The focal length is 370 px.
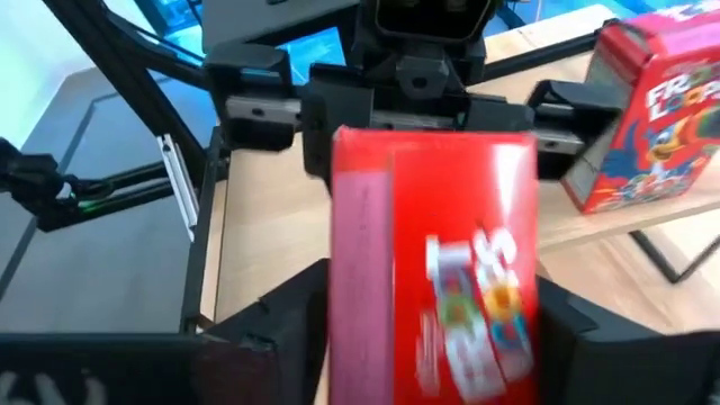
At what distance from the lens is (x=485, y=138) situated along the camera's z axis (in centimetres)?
7.4

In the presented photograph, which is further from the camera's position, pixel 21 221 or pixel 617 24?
pixel 21 221

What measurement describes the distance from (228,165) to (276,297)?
1.069ft

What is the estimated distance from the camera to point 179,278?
157.9 centimetres

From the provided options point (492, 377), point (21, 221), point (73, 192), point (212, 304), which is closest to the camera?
point (492, 377)

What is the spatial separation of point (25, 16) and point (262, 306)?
402.0 cm

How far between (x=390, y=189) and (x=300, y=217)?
0.828 feet

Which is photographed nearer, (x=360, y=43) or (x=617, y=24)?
(x=360, y=43)

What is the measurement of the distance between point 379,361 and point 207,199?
283 millimetres

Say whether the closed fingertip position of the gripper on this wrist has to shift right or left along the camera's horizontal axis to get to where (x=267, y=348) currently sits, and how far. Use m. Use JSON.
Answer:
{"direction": "left", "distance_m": 0.026}

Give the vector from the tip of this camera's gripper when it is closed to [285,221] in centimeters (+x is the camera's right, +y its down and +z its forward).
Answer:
(-8.2, -0.3, 20.9)

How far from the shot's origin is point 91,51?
0.406 m

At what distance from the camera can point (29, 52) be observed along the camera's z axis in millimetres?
2801

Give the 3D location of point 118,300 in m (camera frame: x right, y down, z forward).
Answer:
(-1.080, 0.424, 1.571)

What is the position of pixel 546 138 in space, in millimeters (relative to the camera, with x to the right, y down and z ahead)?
(87, -31, 177)

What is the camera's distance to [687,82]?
186 millimetres

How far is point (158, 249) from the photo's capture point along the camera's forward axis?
171.6cm

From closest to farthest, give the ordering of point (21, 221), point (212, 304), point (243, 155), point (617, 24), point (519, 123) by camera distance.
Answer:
1. point (519, 123)
2. point (617, 24)
3. point (212, 304)
4. point (243, 155)
5. point (21, 221)

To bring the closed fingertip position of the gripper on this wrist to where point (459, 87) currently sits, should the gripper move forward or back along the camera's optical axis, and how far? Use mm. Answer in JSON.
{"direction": "forward", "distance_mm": 63}

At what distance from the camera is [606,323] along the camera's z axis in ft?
0.207

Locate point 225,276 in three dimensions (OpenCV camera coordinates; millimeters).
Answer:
(-113, 58, 291)

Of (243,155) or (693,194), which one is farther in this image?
(243,155)

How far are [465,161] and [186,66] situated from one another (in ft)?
1.588

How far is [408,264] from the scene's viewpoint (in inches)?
2.79

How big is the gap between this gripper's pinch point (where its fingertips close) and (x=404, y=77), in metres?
0.092

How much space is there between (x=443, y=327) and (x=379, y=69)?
0.421 ft

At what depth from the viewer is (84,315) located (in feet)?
5.107
